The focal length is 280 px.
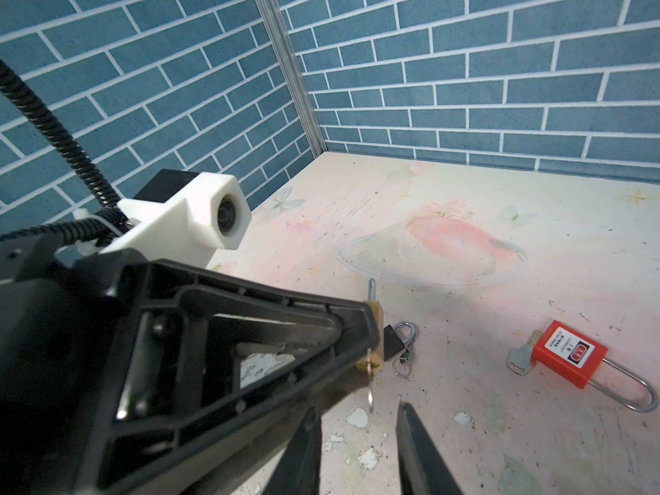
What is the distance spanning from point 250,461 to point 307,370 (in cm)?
4.0

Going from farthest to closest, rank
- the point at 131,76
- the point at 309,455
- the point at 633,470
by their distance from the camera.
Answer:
the point at 131,76 > the point at 633,470 > the point at 309,455

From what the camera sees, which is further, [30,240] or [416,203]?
[416,203]

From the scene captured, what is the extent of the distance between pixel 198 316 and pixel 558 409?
0.30 metres

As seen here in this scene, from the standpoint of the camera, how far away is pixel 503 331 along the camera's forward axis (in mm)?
287

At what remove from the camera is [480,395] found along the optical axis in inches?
9.94

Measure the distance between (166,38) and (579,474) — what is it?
80.4 centimetres

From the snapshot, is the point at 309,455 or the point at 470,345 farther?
the point at 470,345

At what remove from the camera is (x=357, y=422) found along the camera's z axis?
0.28 metres

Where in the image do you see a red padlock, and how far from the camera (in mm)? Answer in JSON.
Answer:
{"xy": [567, 350], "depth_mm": 235}

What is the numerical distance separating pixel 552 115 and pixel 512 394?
405mm

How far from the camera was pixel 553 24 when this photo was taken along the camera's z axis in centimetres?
35.7

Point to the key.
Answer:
(369, 392)

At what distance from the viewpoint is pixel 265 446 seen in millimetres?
98

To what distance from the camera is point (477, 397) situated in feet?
0.83

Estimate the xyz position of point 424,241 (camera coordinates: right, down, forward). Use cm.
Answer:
(14.8, -0.8, 42.1)

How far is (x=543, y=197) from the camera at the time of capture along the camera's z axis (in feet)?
1.31

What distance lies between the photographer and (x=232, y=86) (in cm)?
65.5

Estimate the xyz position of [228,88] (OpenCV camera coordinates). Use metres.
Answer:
(-0.219, -0.326, 0.649)
